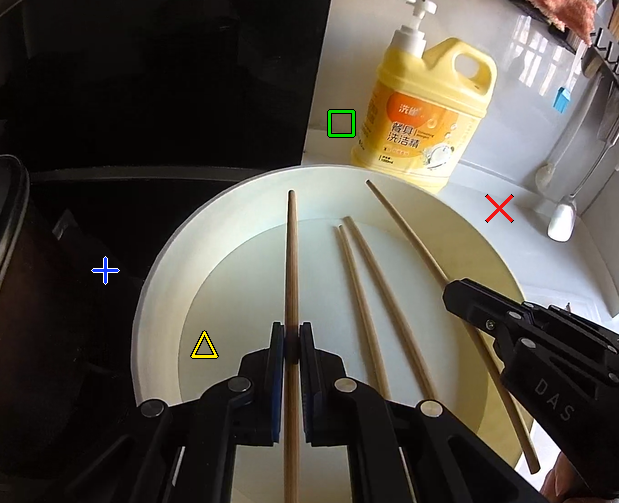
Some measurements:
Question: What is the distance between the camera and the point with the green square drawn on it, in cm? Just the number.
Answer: 35.9

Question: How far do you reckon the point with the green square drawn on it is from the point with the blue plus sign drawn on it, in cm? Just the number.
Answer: 33.6

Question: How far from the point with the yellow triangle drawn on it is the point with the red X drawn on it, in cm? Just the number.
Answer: 49.7

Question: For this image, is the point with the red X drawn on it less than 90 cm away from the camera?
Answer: Yes.

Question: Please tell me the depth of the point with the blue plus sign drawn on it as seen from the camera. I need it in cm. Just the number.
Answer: 17.5

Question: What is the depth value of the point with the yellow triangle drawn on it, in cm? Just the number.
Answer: 17.7

